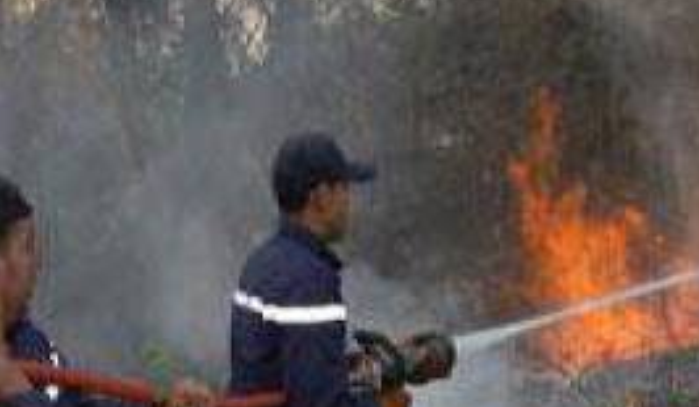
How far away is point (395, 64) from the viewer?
14.4 m

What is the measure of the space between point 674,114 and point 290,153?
27.7ft

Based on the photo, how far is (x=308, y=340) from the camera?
16.4 feet

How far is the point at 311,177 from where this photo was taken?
517cm

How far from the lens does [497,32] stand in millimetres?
13445

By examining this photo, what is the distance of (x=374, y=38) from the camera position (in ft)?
48.0

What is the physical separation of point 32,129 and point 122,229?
4.45 feet

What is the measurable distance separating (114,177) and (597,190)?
16.3 ft

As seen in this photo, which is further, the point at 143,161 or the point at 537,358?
the point at 143,161

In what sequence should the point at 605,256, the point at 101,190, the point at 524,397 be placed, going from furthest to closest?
the point at 101,190, the point at 605,256, the point at 524,397

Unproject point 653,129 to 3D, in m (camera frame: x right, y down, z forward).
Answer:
(2.54, -0.62, 13.23)

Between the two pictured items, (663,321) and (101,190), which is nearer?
(663,321)

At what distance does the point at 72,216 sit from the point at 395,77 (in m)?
3.49

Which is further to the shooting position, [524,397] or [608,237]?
[608,237]

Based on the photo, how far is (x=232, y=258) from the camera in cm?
1482

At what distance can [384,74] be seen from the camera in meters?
14.5

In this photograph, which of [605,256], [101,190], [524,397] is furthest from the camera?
[101,190]

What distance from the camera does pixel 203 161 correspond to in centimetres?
1511

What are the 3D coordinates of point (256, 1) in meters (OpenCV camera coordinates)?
(-0.90, -1.95, 15.40)

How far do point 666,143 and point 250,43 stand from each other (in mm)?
4658

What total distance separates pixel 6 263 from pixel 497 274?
9.83 metres

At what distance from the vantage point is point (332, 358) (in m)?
5.03

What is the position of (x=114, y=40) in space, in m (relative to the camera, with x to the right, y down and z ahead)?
(-2.21, -1.53, 15.06)
